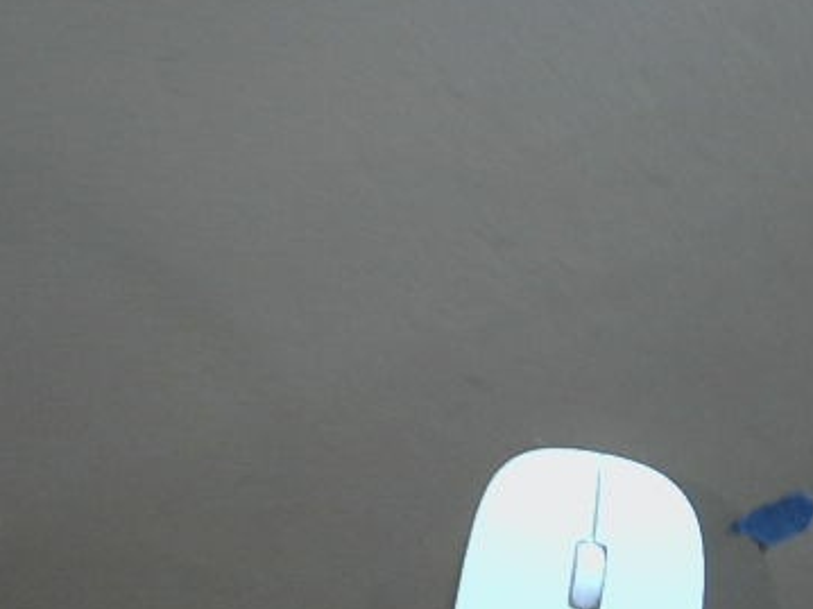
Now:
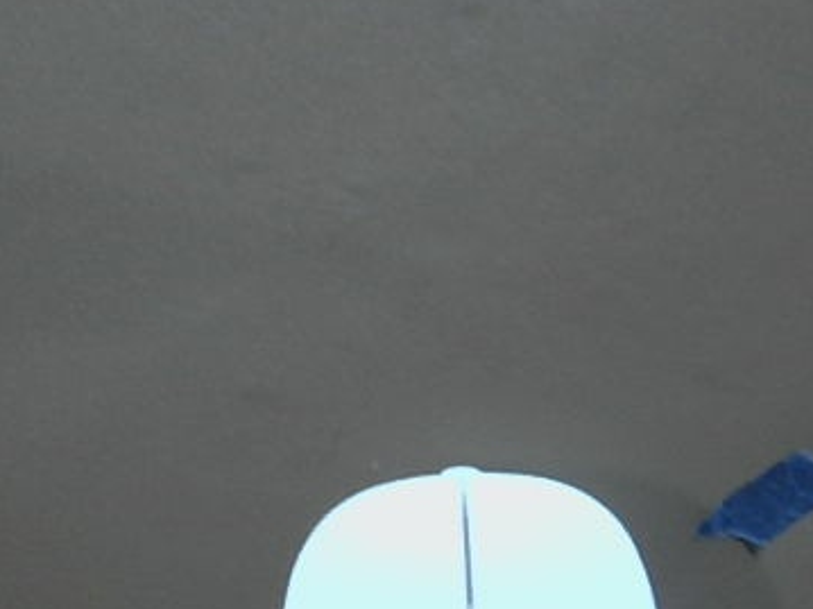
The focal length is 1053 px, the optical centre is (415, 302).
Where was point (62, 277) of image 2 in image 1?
[378, 280]
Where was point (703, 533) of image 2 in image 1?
[732, 529]
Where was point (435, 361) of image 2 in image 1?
[592, 383]
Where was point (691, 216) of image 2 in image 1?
[765, 330]
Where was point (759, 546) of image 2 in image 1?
[767, 547]
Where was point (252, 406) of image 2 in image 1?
[473, 385]
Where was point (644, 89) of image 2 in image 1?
[752, 248]
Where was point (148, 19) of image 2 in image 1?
[469, 141]
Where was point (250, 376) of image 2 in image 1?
[476, 367]
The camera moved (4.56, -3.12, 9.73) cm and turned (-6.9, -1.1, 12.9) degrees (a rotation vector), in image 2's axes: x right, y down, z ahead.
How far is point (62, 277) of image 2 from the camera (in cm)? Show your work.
Same point in image 1: (378, 280)
Lens distortion: small
Corrected for the turn = (378, 280) rotated by (6.9, 1.1, -12.9) degrees = (380, 160)
Disparity in x = 380 - 62 = 318 px
Pixels from centre = 380 - 415 = -35 px
Depth = (focal length * move right - pixels from centre * move ahead) / disparity = (1053 * 4.56 - (-35) * 9.73) / 318 = (4801.68 - (-340.55)) / 318 = 5142.23 / 318 = 16.2 cm
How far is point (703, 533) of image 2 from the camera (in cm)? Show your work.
Same point in image 1: (732, 529)
Lens distortion: small
Corrected for the turn = (732, 529) rotated by (6.9, 1.1, -12.9) degrees = (778, 324)
Disparity in y = 324 - 533 = -209 px
Pixels from centre = 324 - 302 = 22 px
Depth = (focal length * move down - pixels from centre * move ahead) / disparity = (1053 * (-3.12) - 22 * 9.73) / (-209) = (-3285.36 - 214.06) / (-209) = -3499.42 / (-209) = 16.7 cm
